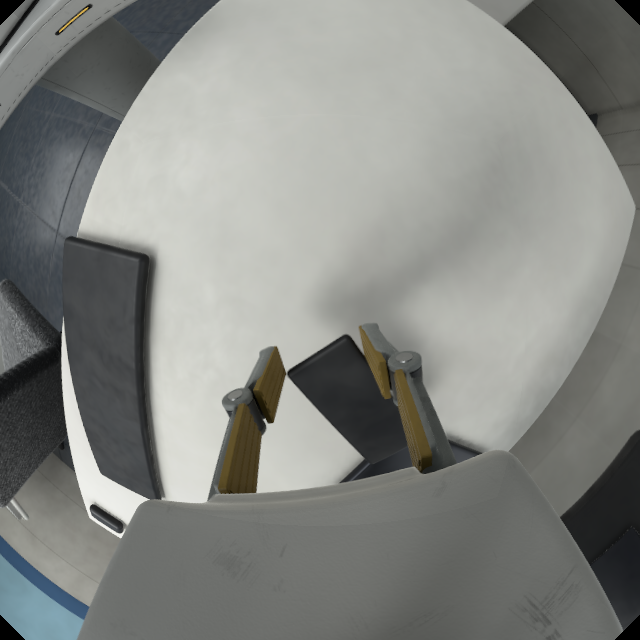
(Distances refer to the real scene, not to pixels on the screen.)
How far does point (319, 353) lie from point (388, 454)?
0.406 ft

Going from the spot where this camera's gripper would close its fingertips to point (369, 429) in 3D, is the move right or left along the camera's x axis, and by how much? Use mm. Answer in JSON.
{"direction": "right", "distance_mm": 40}

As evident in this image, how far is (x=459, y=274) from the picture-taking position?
0.229 metres

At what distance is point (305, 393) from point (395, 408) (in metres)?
0.074

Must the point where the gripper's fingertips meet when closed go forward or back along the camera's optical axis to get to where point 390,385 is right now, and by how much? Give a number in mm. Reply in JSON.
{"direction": "back", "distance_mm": 31}

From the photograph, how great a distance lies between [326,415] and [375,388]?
4.4cm

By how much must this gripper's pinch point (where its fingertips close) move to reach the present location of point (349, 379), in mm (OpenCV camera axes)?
(20, 16, 17)

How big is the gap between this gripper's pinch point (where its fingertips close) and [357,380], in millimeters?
35

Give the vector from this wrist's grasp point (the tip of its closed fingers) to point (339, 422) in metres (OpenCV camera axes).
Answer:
(0.014, 0.055, 0.030)

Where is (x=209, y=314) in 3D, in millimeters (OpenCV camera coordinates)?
(-107, -5, 238)

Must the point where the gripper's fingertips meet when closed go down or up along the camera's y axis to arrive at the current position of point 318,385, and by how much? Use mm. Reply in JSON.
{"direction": "down", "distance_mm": 20}

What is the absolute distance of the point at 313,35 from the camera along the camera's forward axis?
0.150m

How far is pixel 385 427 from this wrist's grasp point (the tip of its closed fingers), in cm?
8.9

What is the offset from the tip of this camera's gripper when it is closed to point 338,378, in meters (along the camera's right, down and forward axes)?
(0.012, 0.015, 0.016)

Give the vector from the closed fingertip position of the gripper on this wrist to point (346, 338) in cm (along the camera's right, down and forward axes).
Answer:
(1.7, -1.5, 0.7)

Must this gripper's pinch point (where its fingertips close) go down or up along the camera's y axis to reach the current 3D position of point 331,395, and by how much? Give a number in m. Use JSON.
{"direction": "down", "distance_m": 0.029}

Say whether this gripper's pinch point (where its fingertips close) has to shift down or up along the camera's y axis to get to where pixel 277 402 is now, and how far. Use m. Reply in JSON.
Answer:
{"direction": "down", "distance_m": 0.022}

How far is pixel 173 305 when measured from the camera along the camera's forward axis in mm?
234

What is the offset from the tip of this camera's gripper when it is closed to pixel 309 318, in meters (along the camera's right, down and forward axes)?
(-0.011, -0.029, 0.070)

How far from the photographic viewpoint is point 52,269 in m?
0.914
